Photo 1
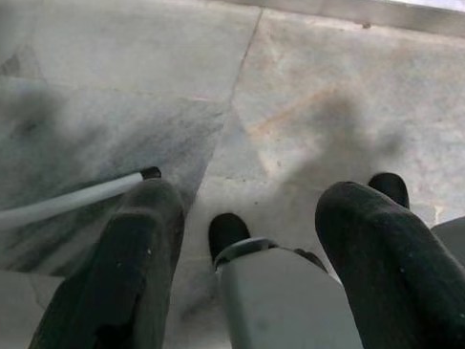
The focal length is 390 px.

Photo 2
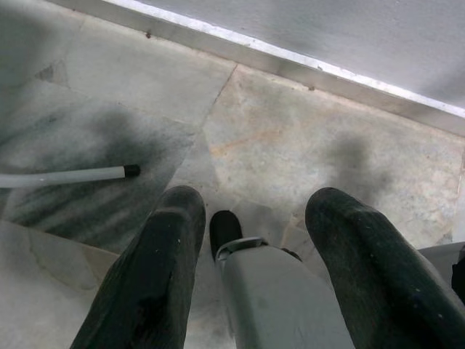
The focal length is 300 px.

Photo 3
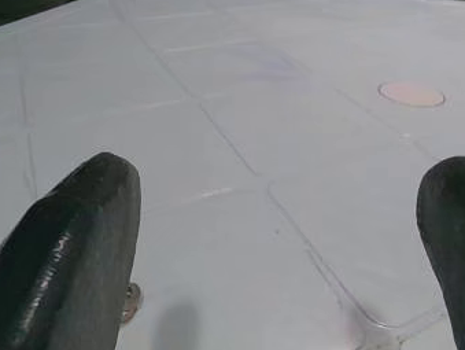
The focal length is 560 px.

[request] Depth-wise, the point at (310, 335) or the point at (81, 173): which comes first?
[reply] The point at (81, 173)
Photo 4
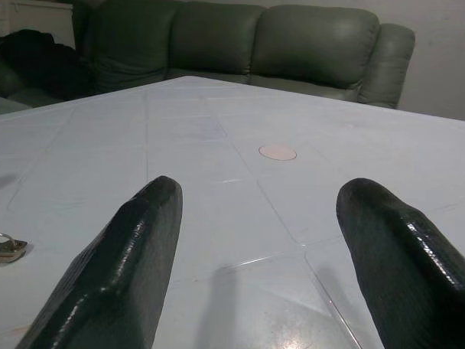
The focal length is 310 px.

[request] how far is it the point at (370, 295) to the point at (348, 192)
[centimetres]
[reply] 3.1 centimeters
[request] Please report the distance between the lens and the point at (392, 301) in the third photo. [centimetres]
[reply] 21.6 centimeters
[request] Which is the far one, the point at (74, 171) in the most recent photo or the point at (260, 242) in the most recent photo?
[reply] The point at (74, 171) in the most recent photo
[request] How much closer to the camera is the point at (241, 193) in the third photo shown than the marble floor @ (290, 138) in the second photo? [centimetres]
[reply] 38.8 centimeters
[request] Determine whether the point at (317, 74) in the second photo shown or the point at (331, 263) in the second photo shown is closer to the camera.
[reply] The point at (331, 263) in the second photo shown
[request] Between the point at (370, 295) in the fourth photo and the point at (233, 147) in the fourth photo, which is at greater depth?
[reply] The point at (233, 147) in the fourth photo
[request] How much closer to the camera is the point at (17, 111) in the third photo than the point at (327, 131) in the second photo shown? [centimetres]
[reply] 31.4 centimeters
